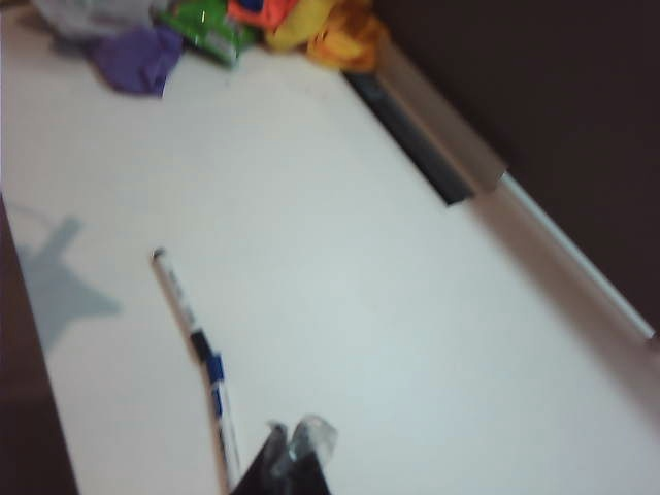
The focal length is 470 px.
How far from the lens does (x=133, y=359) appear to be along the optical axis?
481 mm

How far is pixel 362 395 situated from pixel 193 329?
198 mm

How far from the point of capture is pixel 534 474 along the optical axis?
0.513 metres

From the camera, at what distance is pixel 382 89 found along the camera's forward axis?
0.891 meters

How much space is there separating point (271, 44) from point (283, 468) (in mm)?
877

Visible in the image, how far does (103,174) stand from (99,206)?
0.181 ft

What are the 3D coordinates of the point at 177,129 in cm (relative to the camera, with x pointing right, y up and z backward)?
(-23.4, 17.3, -69.7)

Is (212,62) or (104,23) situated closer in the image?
(104,23)

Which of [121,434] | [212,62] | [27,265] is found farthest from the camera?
[212,62]

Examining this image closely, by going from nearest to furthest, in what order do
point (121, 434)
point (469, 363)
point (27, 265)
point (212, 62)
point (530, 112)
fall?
1. point (121, 434)
2. point (27, 265)
3. point (469, 363)
4. point (530, 112)
5. point (212, 62)

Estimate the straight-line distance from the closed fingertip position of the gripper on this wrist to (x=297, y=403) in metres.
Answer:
0.422

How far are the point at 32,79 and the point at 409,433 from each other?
708 millimetres

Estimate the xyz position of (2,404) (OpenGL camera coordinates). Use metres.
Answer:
(-0.308, -0.147, -0.432)

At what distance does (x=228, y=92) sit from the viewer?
30.56 inches

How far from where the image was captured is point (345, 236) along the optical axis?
0.651 metres

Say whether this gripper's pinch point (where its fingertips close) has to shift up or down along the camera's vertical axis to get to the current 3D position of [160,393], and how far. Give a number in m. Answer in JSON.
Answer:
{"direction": "down", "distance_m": 0.109}

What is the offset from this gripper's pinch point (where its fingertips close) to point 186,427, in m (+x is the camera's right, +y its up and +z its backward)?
(-0.135, -0.138, -0.359)

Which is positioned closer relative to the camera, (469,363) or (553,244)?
(469,363)

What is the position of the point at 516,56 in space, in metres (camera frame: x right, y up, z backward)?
(0.262, 0.276, -0.686)

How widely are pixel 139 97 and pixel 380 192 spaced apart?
1.293 ft

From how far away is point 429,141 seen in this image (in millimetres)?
830

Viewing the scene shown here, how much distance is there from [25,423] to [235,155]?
420 millimetres

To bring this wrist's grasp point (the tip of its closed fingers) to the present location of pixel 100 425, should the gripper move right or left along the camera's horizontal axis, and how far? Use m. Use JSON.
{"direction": "left", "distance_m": 0.209}

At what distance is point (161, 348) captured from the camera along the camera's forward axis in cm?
49.5

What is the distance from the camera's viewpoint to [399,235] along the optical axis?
67.8cm

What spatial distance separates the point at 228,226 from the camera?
0.613 m

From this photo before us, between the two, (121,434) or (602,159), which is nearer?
(121,434)
